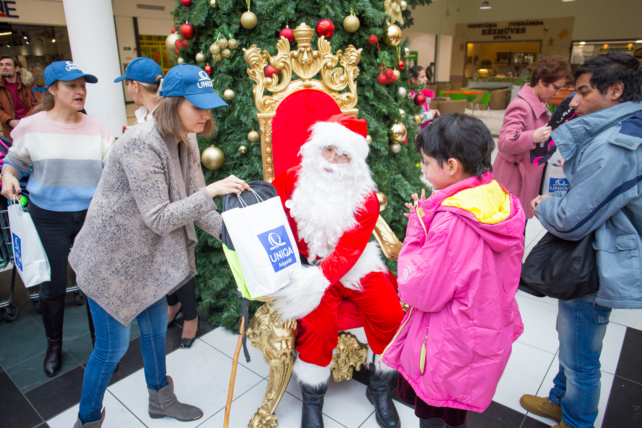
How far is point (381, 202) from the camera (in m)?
2.57
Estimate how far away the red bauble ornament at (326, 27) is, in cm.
252.3
